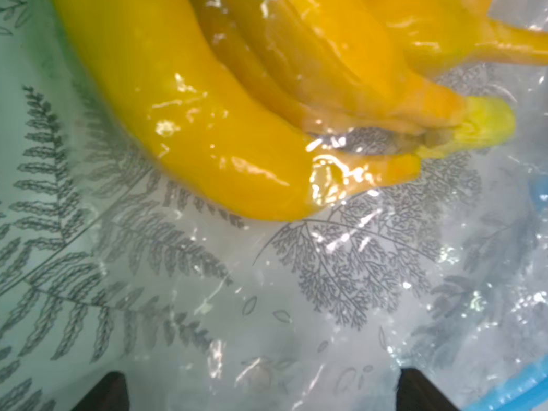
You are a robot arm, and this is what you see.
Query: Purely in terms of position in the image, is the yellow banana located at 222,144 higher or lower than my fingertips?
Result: The yellow banana located at 222,144 is higher in the image.
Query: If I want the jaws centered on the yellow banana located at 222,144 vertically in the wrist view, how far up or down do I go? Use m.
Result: The yellow banana located at 222,144 is 0.056 metres up.
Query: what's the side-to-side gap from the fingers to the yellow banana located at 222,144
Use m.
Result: Close to 0.009 metres to the left.
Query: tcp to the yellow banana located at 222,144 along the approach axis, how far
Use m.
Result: Close to 0.023 metres.
